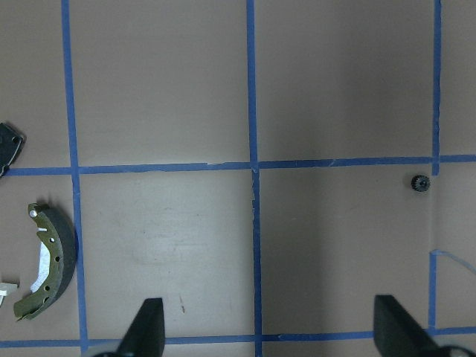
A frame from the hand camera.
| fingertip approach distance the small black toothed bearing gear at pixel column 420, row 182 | 306 mm |
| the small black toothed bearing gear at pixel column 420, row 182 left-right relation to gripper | Right |
